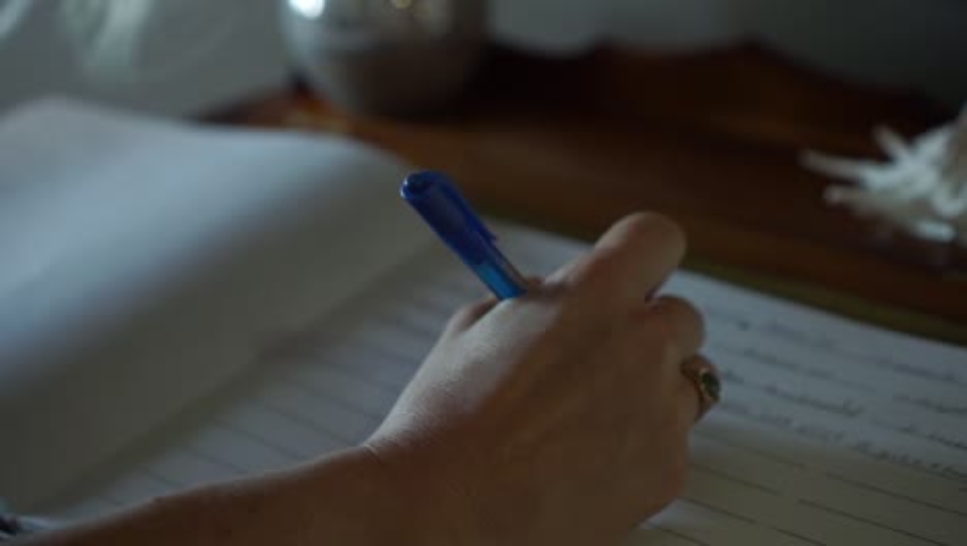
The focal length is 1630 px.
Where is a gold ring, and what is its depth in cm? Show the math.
Location: (703, 383)
Edge pixels: (695, 358), (709, 408)
Size in pixels = sqrt((709 - 695)**2 + (408 - 358)**2) = 52 px
Actual size ~ 1.7 cm
Distance from the camera = focal length * actual size / size in pixels = 1630 * 1.7 / 52 = 53.3 cm
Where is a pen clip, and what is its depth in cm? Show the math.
Location: (468, 211)
Edge pixels: (443, 178), (492, 240)
Size in pixels = sqrt((492 - 443)**2 + (240 - 178)**2) = 79 px
Actual size ~ 2.4 cm
Distance from the camera = focal length * actual size / size in pixels = 1630 * 2.4 / 79 = 49.5 cm
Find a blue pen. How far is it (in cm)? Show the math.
Location: (461, 230)
Edge pixels: (412, 174), (519, 294)
Size in pixels = sqrt((519 - 412)**2 + (294 - 174)**2) = 161 px
Actual size ~ 5.0 cm
Distance from the camera = focal length * actual size / size in pixels = 1630 * 5.0 / 161 = 50.6 cm
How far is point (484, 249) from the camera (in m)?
0.502
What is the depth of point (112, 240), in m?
0.624
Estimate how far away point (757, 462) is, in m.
0.526
